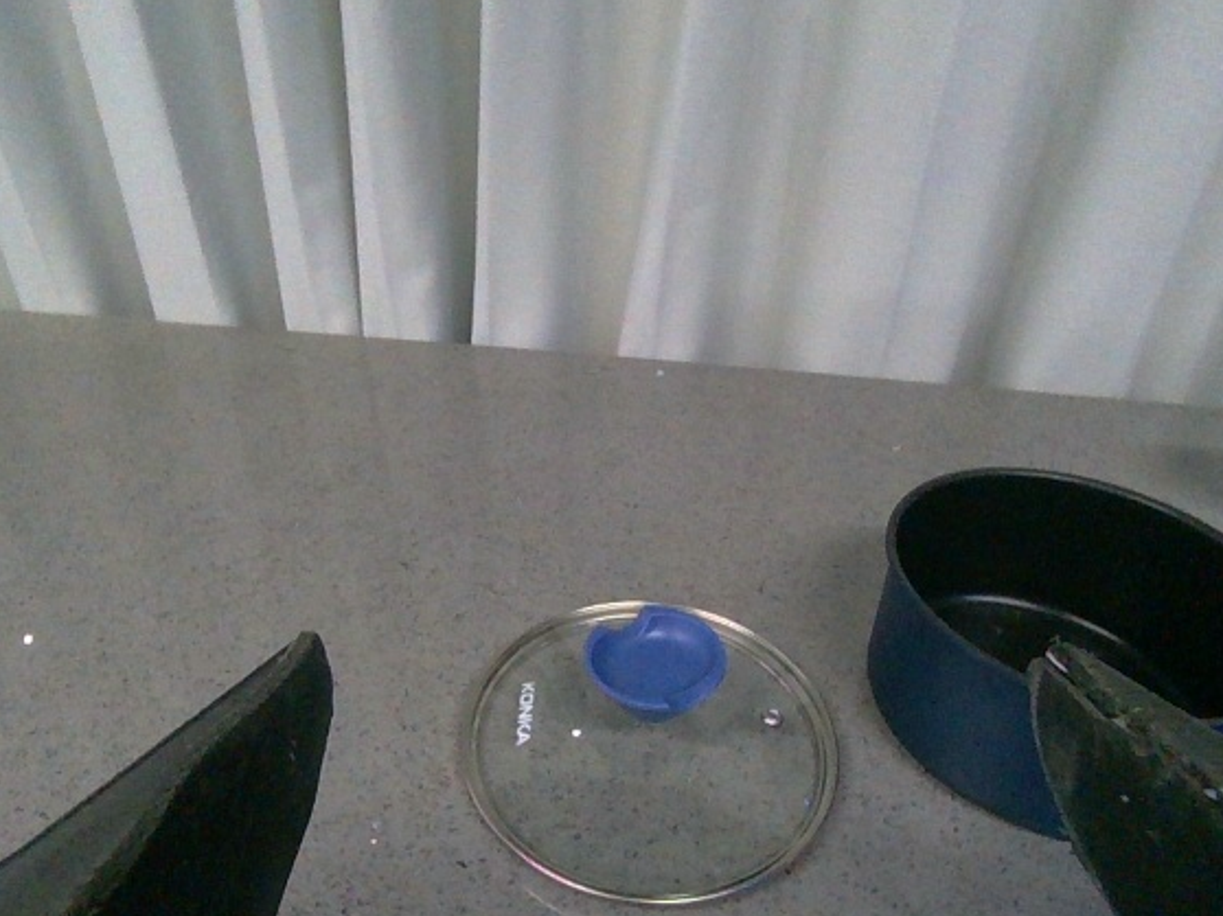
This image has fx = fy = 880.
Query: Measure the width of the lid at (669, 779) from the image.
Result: roughly 16.5 cm
